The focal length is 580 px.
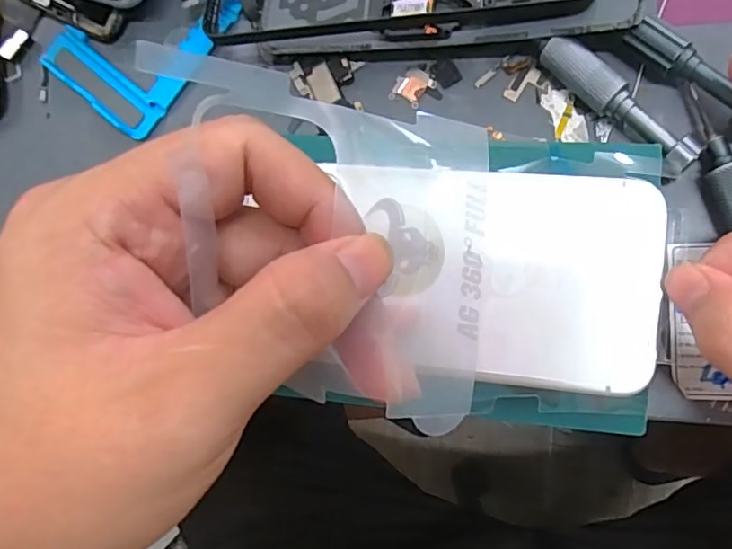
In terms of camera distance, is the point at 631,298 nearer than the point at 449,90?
Yes

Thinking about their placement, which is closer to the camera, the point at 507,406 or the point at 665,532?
the point at 507,406

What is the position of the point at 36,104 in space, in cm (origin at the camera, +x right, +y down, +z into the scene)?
(-15.8, -8.4, 31.1)

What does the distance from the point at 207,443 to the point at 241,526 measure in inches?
15.60

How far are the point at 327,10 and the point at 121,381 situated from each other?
18.9cm

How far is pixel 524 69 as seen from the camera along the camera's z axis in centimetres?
23.5

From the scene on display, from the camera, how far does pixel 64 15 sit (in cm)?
30.5

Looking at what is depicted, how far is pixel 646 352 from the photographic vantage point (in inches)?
7.46

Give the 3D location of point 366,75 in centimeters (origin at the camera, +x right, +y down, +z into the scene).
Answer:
(0.2, -8.8, 25.7)

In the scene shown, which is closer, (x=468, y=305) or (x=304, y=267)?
(x=304, y=267)

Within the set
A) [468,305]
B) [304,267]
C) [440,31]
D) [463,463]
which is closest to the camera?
[304,267]

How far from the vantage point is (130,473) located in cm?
12.9

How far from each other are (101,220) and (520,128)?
0.538 ft

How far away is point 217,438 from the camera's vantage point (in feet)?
0.438

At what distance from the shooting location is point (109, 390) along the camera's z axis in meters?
0.130

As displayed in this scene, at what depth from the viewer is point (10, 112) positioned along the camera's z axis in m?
0.315

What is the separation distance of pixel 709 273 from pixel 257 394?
0.140 metres

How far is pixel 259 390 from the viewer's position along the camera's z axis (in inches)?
5.26

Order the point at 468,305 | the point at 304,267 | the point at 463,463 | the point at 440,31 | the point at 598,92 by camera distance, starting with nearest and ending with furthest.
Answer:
the point at 304,267 → the point at 468,305 → the point at 598,92 → the point at 440,31 → the point at 463,463

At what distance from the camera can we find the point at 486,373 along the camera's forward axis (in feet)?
0.585

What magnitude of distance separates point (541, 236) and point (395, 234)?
0.054 metres

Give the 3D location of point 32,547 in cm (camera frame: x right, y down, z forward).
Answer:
(-6.9, 5.8, 13.4)

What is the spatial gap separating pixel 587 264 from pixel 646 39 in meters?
0.093
